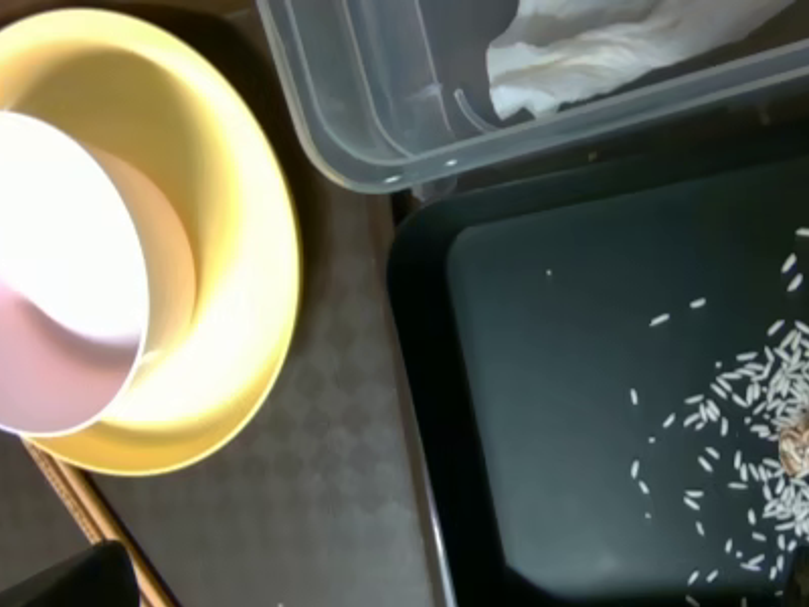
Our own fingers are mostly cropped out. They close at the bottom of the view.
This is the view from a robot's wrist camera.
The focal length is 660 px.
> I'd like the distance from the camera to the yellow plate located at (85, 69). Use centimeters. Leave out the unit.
26.4
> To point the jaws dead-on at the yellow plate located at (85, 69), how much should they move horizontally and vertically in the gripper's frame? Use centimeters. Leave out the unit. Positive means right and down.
-14.9, -6.9
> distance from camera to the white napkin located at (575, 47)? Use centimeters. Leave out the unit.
20.1
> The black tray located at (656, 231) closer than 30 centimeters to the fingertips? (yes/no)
yes
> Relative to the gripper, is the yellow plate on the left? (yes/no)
yes
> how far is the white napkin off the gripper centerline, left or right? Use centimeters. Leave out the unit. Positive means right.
+3.7
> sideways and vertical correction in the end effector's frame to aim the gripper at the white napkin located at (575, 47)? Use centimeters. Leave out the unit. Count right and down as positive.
+3.7, -7.6
